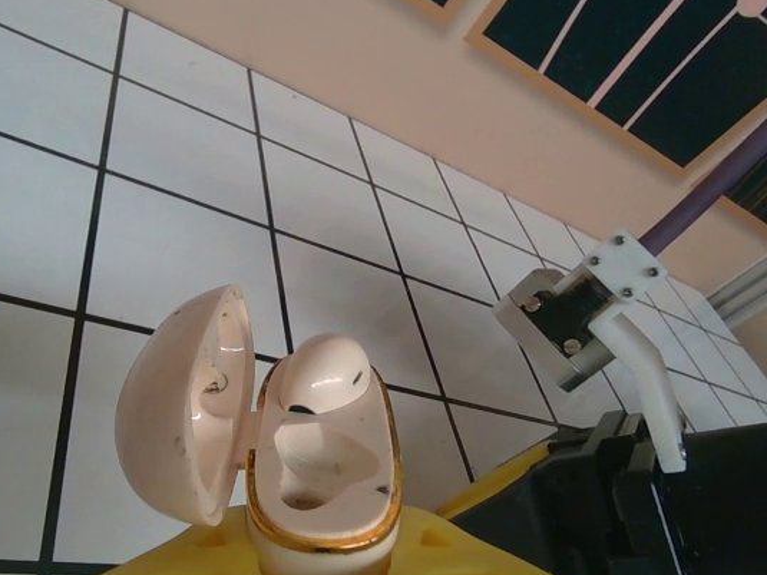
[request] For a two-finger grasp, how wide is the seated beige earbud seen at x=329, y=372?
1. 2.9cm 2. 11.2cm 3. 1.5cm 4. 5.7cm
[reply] 3. 1.5cm
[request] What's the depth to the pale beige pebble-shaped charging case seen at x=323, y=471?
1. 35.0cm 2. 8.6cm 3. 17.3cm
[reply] 2. 8.6cm
